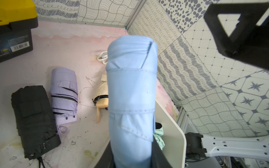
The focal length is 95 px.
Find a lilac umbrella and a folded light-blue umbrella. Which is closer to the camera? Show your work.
Lilac umbrella: at (64, 92), depth ≈ 27.6 cm
Folded light-blue umbrella: at (131, 94), depth ≈ 6.0 cm
Depths: 6.0 < 27.6
Closer to the camera: folded light-blue umbrella
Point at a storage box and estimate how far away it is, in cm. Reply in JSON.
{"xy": [174, 123], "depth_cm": 34.3}
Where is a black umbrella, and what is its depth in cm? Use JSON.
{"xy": [33, 116], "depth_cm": 21.8}
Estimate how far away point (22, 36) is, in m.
0.250
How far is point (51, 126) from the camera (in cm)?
23.5
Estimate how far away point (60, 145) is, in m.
0.254
